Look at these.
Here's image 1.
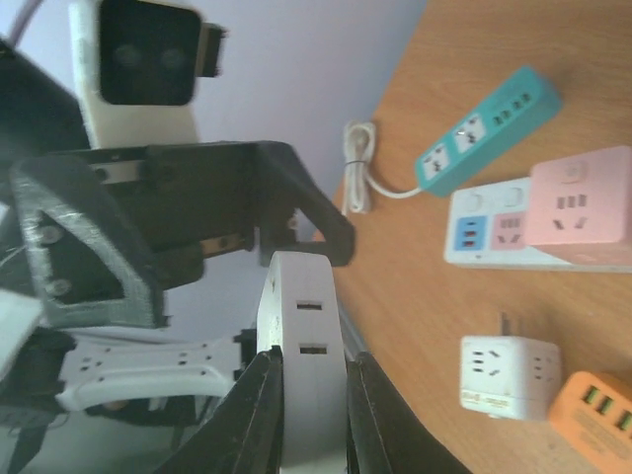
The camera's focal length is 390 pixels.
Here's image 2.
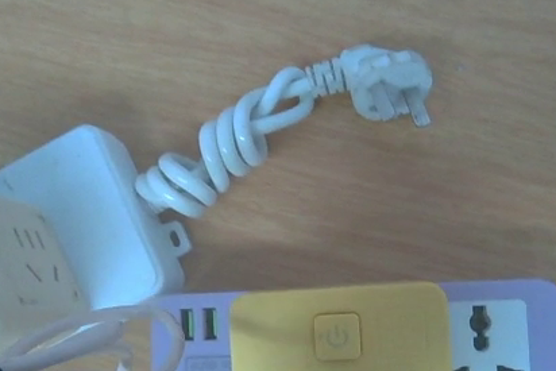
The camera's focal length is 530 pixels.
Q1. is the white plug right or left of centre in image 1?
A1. right

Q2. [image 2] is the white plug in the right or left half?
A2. right

